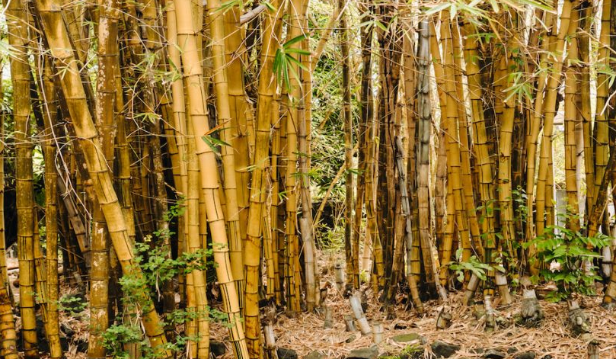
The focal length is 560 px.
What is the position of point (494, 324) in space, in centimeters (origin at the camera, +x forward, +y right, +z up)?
(263, 88, -68)

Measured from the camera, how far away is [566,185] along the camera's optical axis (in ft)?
8.89

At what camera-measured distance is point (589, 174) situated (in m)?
2.75

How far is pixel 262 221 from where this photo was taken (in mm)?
2218

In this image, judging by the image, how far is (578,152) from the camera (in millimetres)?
2728

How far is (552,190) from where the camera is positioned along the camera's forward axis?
2.75m

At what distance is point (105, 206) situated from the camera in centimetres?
192

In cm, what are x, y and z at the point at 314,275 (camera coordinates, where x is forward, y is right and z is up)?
(311, 4, -53)

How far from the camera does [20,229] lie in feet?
8.03

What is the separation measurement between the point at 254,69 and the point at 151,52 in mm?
898

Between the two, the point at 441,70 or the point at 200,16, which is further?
the point at 441,70

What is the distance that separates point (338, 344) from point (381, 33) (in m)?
1.60

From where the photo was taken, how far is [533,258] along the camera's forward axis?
8.54ft

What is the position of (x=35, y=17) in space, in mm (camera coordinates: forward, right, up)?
(2444, -1195, 708)

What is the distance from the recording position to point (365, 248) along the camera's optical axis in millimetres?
3859

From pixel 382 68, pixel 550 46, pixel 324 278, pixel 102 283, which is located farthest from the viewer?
pixel 324 278

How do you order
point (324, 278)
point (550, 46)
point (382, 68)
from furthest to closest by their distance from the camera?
point (324, 278) > point (382, 68) > point (550, 46)

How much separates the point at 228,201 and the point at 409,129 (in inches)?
51.1

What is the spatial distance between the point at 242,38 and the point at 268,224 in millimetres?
889

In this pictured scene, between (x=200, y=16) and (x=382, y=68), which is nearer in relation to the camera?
(x=200, y=16)

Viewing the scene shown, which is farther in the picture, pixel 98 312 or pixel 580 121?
pixel 580 121

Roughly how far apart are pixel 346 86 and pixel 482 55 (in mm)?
777

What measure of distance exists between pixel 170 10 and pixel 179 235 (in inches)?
39.3
